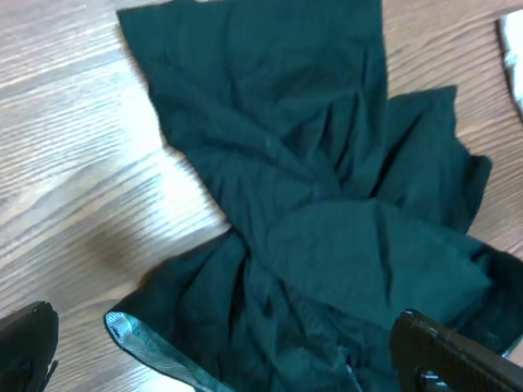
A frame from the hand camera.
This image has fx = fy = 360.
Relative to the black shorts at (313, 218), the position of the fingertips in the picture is lower.
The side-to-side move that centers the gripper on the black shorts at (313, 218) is 8.4 cm to the right.
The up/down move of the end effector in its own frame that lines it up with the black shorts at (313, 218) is 9.8 cm down.
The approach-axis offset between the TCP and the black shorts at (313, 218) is 23.0 cm.
